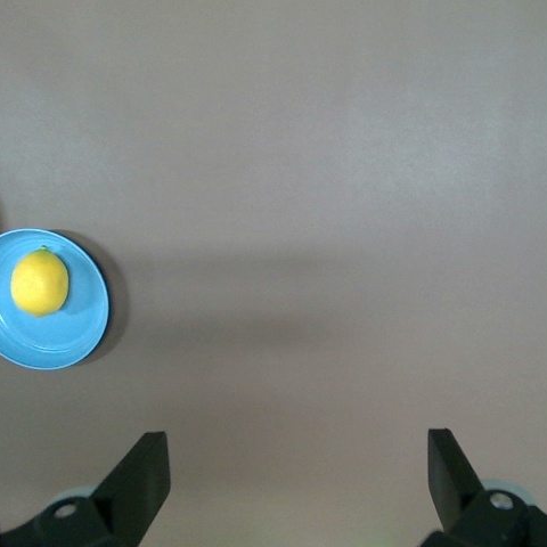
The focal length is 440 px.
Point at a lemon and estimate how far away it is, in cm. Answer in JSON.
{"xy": [40, 284], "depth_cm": 56.0}
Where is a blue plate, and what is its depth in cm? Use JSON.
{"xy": [72, 331], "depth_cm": 61.7}
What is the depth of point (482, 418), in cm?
62.5
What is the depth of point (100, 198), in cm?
59.6
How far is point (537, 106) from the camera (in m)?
0.55
